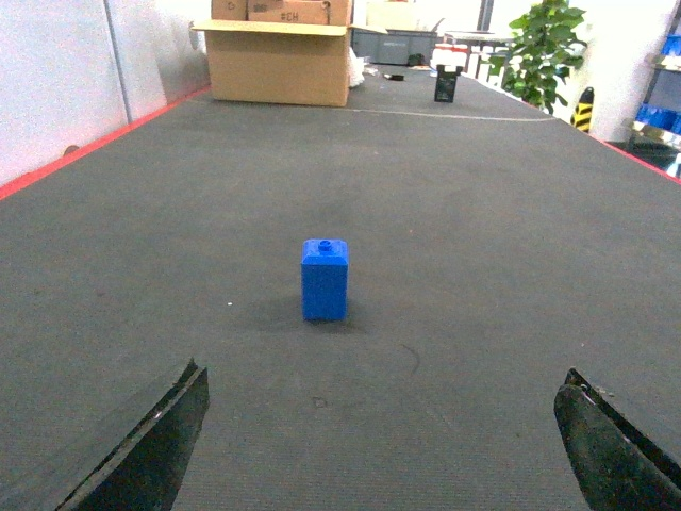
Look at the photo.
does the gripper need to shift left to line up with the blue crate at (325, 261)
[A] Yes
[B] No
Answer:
[A] Yes
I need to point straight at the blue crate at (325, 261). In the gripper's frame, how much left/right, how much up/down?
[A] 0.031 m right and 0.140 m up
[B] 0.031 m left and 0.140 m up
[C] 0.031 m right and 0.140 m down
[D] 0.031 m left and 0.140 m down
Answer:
[D] 0.031 m left and 0.140 m down
